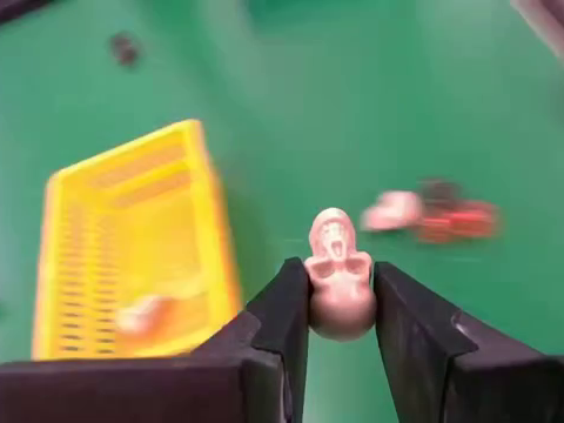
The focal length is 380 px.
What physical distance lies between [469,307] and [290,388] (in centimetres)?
17.1

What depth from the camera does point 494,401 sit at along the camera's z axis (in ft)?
0.153

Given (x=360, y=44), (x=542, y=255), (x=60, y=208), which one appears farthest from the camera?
(x=360, y=44)

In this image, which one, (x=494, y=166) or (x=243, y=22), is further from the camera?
(x=243, y=22)

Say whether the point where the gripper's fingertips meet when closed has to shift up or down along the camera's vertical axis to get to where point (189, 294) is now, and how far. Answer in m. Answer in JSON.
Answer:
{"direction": "down", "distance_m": 0.037}

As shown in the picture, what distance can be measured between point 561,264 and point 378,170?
12.4 cm

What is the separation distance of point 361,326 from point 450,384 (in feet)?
0.110

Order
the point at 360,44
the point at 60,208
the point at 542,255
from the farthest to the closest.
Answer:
the point at 360,44 → the point at 60,208 → the point at 542,255

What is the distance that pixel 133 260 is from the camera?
0.295 metres

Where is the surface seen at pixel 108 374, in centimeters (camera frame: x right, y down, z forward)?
(-1.6, 1.5, 3.7)

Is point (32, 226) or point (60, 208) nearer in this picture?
point (60, 208)

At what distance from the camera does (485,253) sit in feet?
0.708

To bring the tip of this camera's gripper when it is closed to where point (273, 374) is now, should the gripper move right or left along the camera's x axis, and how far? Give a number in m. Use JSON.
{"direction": "left", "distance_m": 0.019}

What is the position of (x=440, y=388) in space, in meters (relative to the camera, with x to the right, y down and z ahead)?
(0.027, 0.030, 0.062)

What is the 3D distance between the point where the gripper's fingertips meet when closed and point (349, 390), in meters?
0.118

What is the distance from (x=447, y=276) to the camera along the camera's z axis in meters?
0.217

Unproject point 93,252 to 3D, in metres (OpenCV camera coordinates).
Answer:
(-0.131, 0.028, 0.273)

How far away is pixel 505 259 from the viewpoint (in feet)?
0.689

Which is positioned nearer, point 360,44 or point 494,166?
point 494,166

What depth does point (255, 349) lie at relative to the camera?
6.1 cm

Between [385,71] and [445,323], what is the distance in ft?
0.924

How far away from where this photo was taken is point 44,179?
0.372m

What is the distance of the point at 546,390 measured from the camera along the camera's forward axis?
3.7cm

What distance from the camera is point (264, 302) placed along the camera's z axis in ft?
0.262

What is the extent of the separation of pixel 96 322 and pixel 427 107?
27.4 cm

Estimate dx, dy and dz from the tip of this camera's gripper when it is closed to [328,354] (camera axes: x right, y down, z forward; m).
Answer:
(0.009, 0.061, 0.105)

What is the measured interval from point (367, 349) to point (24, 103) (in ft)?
1.480
